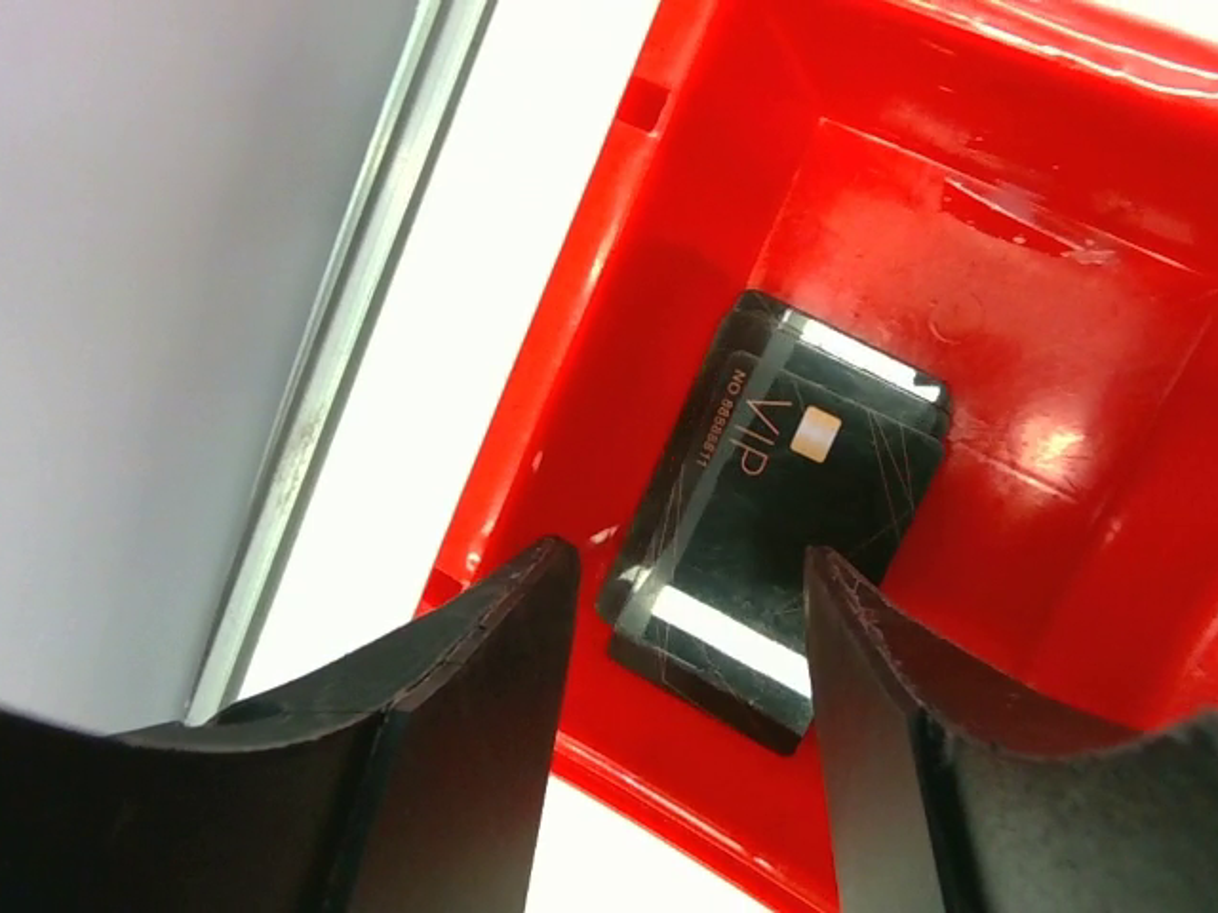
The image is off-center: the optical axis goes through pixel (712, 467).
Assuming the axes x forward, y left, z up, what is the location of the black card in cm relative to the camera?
19.1, -2.1, 0.4
